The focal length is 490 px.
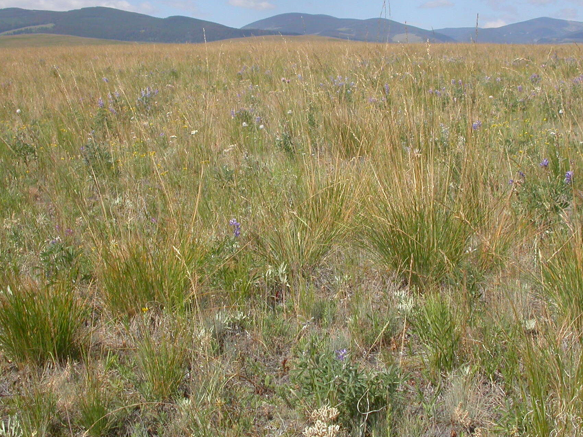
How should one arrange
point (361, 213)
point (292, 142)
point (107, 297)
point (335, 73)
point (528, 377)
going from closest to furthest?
1. point (528, 377)
2. point (107, 297)
3. point (361, 213)
4. point (292, 142)
5. point (335, 73)

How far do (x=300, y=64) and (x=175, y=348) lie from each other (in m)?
4.67

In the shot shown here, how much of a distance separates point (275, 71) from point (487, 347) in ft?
26.3

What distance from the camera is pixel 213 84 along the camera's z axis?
7.85 metres

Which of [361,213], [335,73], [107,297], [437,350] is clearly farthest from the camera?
[335,73]

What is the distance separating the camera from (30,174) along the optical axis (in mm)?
4627

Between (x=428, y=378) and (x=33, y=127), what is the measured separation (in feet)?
18.8

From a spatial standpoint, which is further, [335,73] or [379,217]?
[335,73]

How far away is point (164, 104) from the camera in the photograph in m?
6.83

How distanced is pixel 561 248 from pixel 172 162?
3.26 m

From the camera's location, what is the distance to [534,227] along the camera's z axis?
9.41ft

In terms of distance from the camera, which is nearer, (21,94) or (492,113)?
(492,113)

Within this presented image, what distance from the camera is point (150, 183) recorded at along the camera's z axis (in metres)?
4.00

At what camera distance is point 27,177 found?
453 cm

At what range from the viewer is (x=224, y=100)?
6533mm

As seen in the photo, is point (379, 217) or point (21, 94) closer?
point (379, 217)

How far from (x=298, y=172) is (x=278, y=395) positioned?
6.67 ft

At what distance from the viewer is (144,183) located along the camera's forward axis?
13.2ft

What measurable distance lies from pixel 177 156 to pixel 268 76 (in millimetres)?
4763

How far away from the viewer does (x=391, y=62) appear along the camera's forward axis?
8.26 metres

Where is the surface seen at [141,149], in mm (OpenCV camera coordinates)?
(-1520, -702, 5037)

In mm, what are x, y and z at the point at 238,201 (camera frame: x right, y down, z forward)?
(-366, -119, 3457)

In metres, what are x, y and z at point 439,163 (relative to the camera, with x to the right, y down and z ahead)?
(0.90, -0.33, 2.92)
